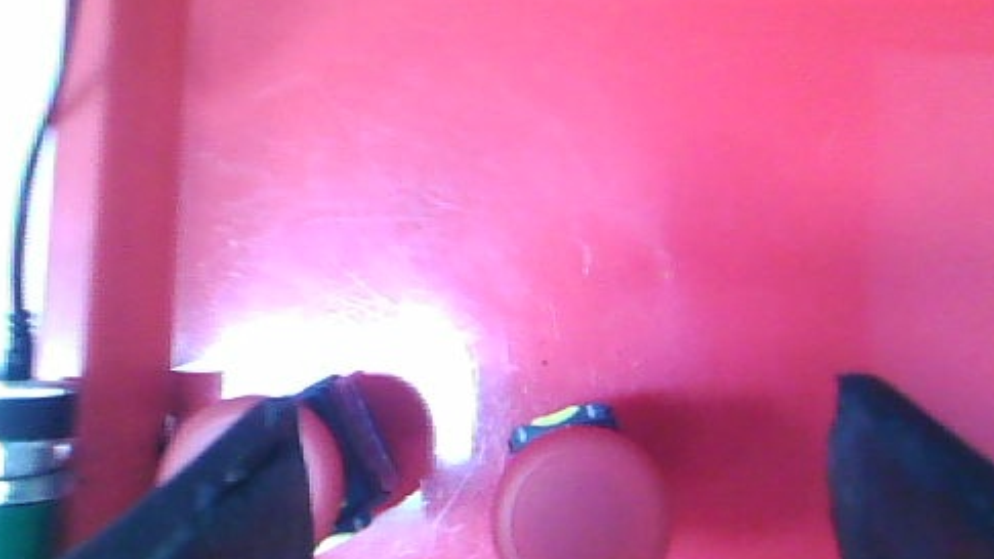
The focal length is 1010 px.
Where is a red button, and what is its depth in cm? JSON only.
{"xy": [583, 519], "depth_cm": 21.1}
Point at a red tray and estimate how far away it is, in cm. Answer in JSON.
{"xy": [730, 132], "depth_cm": 30.1}
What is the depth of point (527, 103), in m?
0.301
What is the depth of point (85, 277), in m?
0.262
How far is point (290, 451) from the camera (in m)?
0.103
